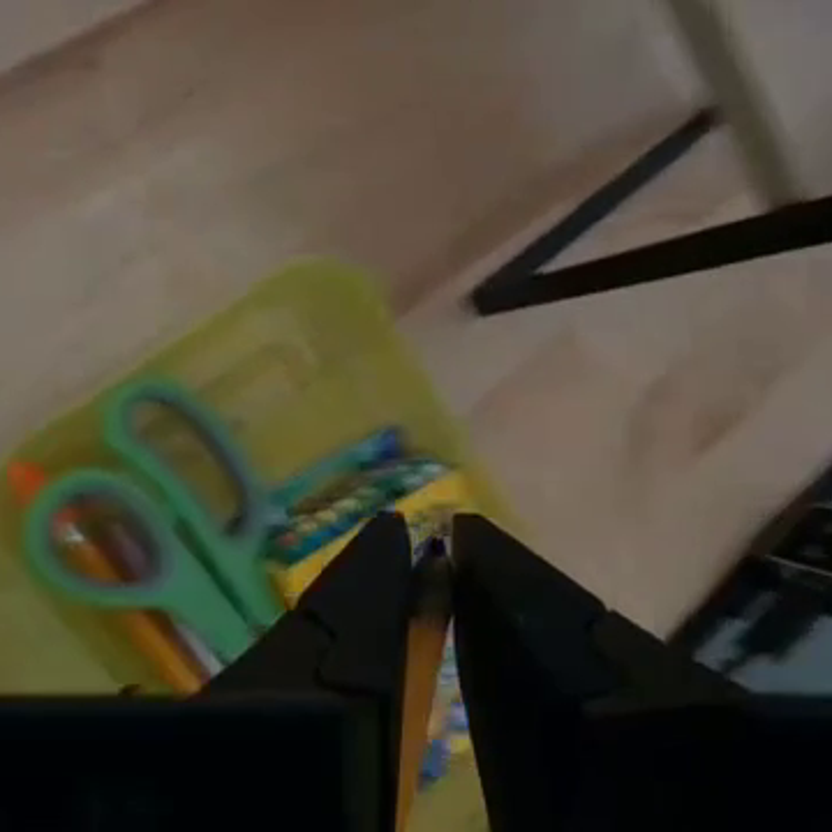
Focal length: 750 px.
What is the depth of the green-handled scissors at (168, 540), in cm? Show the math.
Physical span ≈ 6.5 cm
Opposite edges: (120, 608), (237, 446)
Span in pixels = sqrt((237 - 120)^2 + (608 - 446)^2) = 200 px
Distance from the camera = focal length * physical span / span in pixels = 750 * 6.5 / 200 = 24.4 cm
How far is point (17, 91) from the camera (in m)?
0.24
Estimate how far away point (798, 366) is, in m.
0.39
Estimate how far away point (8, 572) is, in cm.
23.5
